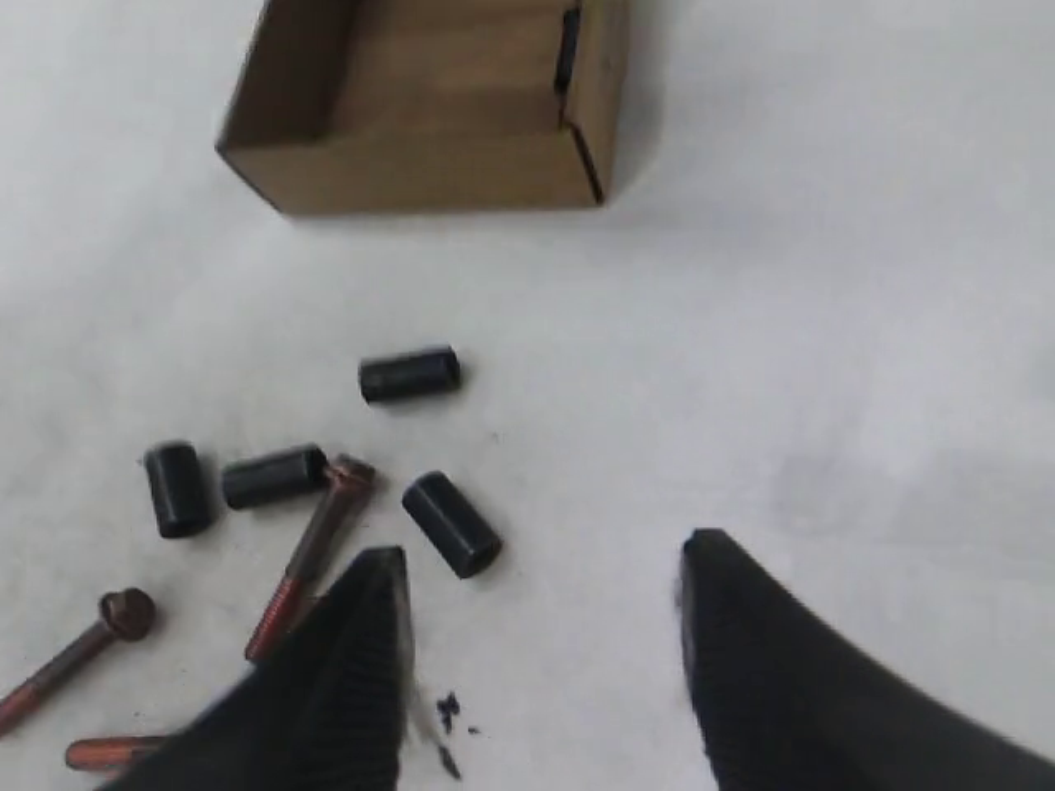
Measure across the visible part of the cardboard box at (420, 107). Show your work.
Real size ≈ 15.8 cm
Edges: (229, 107), (617, 107)
Size in the image = 617 - 229 = 388 px
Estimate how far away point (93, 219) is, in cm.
39.2
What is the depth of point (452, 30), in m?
0.381
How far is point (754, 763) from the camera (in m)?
0.084
